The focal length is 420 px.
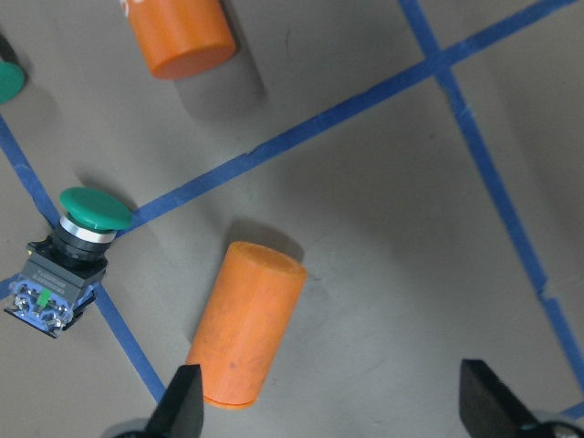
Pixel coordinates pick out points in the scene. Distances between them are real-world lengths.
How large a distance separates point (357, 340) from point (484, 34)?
0.631ft

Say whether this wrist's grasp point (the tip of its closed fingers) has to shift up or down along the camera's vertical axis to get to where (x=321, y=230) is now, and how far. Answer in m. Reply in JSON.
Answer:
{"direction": "up", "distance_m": 0.052}

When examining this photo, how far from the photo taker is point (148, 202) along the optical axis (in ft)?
0.817

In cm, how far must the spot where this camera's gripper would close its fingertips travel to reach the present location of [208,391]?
8.6

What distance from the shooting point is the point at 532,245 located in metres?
0.253

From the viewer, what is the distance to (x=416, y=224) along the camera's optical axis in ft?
0.822

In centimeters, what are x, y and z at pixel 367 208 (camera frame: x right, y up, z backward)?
(4.3, 0.7, -24.9)

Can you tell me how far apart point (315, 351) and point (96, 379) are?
0.138 m

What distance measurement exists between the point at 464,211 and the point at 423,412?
0.130m

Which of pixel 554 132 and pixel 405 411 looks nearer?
pixel 554 132

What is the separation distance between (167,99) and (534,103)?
0.209m

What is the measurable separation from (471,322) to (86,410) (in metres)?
0.247

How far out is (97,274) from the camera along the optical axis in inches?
9.36

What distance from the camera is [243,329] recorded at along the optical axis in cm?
21.3

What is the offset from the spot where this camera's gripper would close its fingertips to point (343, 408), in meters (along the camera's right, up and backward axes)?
(0.019, -0.061, -0.107)

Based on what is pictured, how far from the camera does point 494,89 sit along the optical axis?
23.9 cm

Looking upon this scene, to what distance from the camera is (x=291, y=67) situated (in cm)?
23.8

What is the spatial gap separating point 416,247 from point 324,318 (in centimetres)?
7.0

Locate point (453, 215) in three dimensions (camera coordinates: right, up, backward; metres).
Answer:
(0.094, 0.003, -0.250)

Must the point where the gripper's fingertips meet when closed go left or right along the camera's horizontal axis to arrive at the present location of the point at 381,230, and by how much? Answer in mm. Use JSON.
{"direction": "right", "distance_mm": 39}

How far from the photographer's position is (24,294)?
0.227 metres

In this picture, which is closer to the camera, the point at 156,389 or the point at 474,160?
the point at 474,160

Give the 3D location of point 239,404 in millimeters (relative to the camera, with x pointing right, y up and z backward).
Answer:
(-29, -97, -222)

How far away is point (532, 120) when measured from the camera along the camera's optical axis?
242mm
